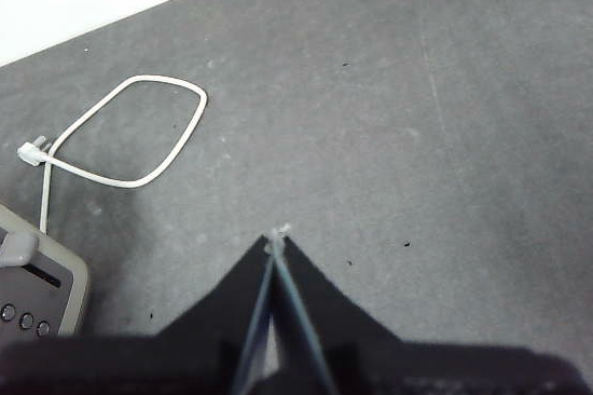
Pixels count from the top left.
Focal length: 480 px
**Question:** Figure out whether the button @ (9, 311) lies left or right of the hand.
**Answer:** left

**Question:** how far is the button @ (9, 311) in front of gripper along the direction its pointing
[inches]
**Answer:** 7.6

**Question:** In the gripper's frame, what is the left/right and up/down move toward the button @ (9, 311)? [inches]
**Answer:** left by 8.3 and down by 7.1

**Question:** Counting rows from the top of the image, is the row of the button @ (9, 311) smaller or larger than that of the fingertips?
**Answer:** larger

